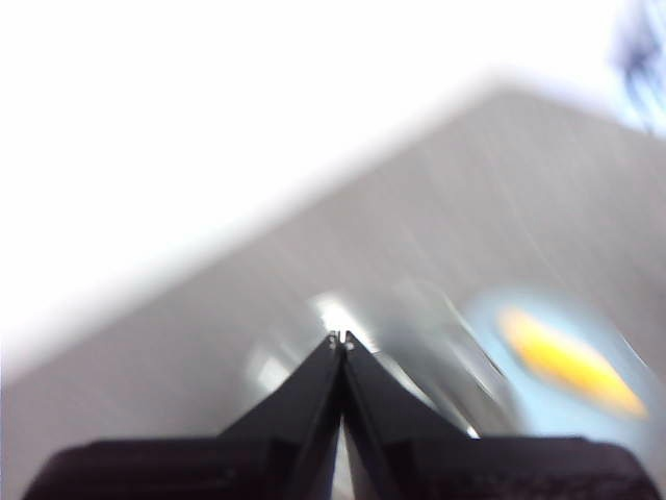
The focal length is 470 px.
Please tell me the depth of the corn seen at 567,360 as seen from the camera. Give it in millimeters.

595 millimeters.

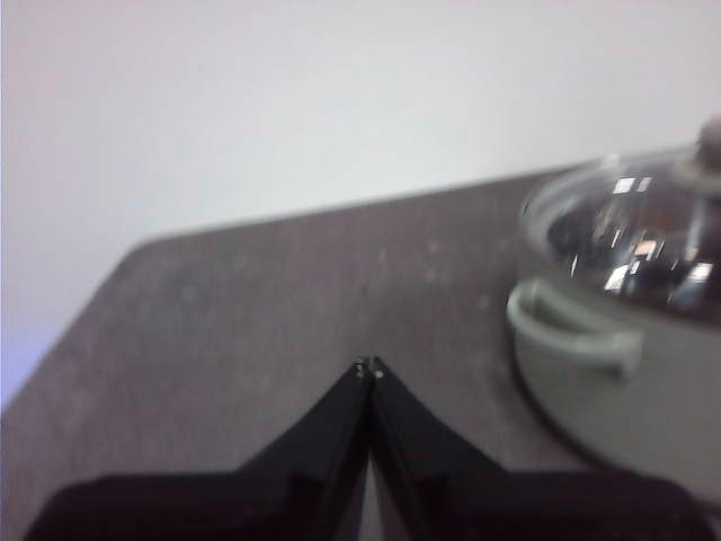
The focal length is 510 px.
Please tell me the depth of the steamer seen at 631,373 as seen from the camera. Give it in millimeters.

255 millimeters.

